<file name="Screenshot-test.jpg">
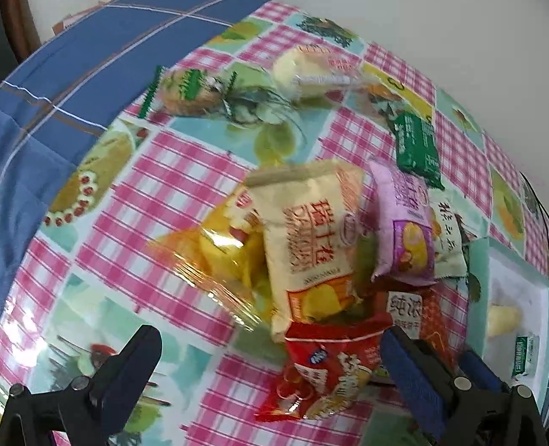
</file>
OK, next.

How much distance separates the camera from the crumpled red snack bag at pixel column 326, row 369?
11.3 cm.
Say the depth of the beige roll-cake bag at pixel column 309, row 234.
11.8 cm.
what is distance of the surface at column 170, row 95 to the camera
18.1 cm.
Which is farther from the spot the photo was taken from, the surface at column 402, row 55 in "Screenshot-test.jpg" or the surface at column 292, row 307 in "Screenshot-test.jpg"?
The surface at column 402, row 55 in "Screenshot-test.jpg".
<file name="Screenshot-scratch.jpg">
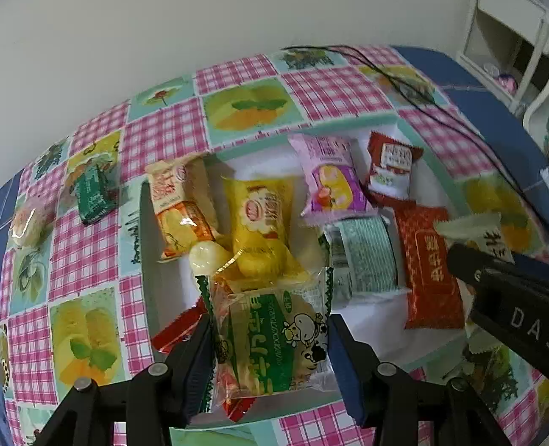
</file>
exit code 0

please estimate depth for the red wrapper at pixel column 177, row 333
14.9 cm.
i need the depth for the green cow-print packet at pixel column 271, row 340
10.0 cm.
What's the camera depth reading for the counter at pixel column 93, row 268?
23.3 cm.
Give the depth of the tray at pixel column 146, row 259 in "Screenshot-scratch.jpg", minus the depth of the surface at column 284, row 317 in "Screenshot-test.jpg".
5.4 cm.
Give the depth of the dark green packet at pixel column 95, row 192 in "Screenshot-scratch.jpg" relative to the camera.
25.0 cm.
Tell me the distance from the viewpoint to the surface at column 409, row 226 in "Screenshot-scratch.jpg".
21.0 cm.
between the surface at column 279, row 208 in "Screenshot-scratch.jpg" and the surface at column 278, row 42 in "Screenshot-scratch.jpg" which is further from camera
The surface at column 278, row 42 in "Screenshot-scratch.jpg".
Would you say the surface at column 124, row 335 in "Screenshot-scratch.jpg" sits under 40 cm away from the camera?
Yes.
